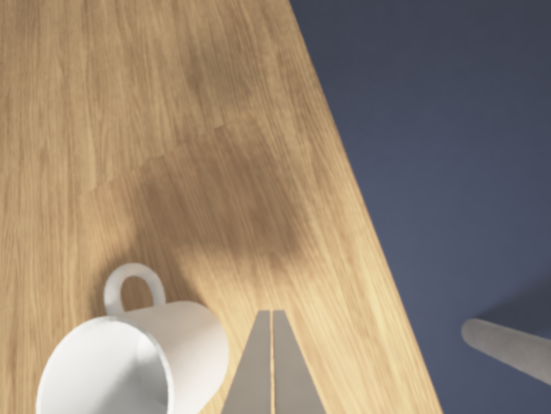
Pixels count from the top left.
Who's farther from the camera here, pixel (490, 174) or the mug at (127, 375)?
That's pixel (490, 174).
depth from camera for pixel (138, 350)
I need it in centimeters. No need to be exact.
Pixel (138, 350) sits about 23 centimeters away.
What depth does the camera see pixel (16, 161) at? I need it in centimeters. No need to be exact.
Somewhere near 32 centimeters.
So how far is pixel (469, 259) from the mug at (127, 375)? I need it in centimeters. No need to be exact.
104 centimeters or so.
